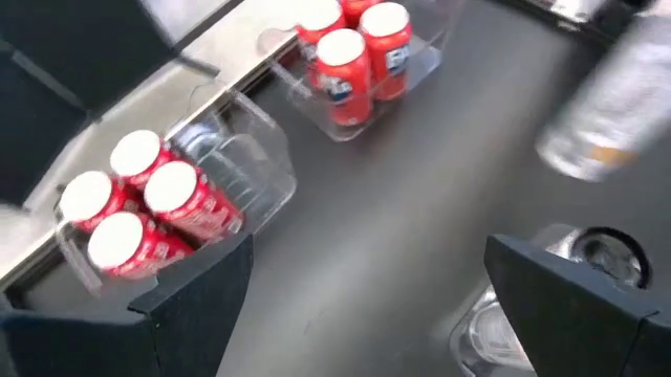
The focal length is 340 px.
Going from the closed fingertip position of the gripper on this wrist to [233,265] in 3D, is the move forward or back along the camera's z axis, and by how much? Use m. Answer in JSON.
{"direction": "back", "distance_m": 0.019}

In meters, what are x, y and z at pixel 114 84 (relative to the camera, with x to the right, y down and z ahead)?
(-1.117, -0.536, 1.676)

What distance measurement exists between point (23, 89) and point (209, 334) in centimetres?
189.8

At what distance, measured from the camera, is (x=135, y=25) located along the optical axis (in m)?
1.584

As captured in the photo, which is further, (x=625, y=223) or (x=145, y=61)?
(x=145, y=61)

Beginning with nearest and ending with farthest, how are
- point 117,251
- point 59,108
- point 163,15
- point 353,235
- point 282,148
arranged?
point 117,251, point 353,235, point 282,148, point 59,108, point 163,15

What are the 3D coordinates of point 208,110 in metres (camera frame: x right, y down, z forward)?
(-0.208, -0.129, 0.539)

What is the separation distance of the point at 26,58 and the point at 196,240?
5.126 ft

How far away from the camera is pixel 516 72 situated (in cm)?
51.7

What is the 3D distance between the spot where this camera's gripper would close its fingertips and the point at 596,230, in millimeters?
237

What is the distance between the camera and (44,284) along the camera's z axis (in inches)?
18.80

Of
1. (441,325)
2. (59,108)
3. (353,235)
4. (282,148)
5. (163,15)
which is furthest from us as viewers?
(163,15)

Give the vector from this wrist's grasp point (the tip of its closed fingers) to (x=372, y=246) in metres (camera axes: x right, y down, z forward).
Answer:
(0.034, 0.052, 0.329)

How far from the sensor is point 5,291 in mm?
462

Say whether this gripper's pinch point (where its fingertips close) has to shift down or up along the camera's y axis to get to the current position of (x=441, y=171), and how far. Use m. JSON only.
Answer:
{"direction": "up", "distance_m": 0.047}

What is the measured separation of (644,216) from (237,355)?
0.523m

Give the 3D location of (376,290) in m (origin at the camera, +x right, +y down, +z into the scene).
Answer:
(0.047, 0.121, 0.416)

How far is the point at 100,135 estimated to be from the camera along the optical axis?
5.457ft

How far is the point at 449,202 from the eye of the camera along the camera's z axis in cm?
44.9

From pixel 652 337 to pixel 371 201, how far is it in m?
0.408

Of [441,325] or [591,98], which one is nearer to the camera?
[591,98]

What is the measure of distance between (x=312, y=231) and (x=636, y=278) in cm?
33.0

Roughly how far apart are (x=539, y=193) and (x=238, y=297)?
449 millimetres

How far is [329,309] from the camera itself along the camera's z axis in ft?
1.361

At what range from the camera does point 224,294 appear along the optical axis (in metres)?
0.086

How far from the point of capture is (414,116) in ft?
1.667
